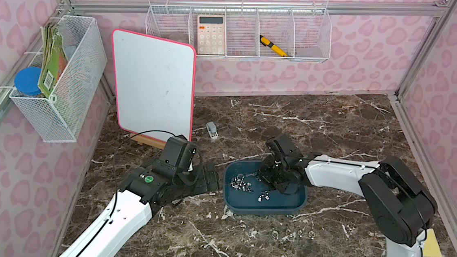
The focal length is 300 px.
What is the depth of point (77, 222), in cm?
90.6
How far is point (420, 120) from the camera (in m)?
1.16
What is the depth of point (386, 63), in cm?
116.9
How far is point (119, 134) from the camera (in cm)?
111.4
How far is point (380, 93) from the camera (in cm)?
124.9
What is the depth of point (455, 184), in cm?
98.1
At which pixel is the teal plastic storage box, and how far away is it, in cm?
(245, 192), 95.8 cm
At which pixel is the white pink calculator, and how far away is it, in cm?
(211, 28), 96.3 cm
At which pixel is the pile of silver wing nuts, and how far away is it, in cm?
(238, 182), 97.0 cm
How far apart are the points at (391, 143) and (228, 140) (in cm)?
58.0
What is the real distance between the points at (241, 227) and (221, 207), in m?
0.09
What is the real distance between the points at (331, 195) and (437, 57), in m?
0.61
